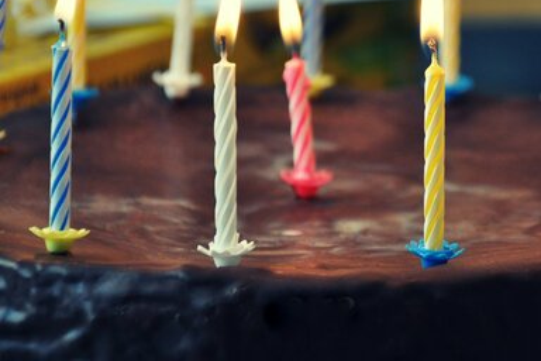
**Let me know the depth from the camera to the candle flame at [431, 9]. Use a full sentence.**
The candle flame at [431, 9] lies at roughly 32.4 in from the camera.

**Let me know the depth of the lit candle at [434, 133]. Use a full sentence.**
The lit candle at [434, 133] lies at roughly 31.5 in from the camera.

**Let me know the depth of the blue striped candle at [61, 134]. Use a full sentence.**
The blue striped candle at [61, 134] lies at roughly 32.0 in from the camera.

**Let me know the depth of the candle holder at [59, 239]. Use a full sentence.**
The candle holder at [59, 239] lies at roughly 31.8 in from the camera.

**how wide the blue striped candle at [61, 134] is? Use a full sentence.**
The real-world width of the blue striped candle at [61, 134] is close to 0.2 in.

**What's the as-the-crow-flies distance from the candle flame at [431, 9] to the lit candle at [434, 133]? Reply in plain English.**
Straight-line distance, the candle flame at [431, 9] to the lit candle at [434, 133]: 1.6 in.

